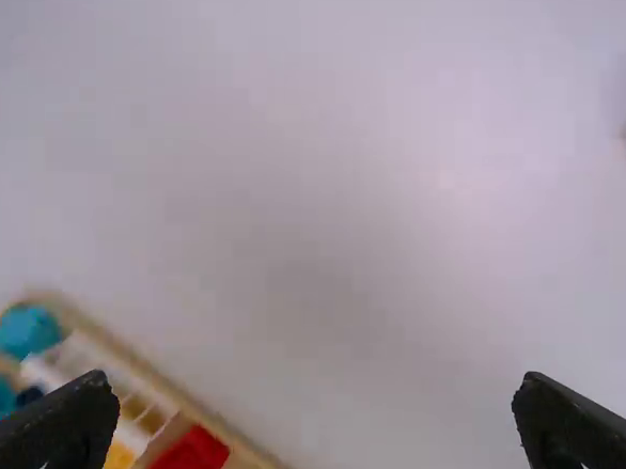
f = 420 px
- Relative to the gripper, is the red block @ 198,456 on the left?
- Yep.
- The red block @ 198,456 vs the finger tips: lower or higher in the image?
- Lower.
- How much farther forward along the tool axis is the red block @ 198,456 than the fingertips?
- Approx. 11.2 cm.
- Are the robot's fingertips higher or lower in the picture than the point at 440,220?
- Lower.
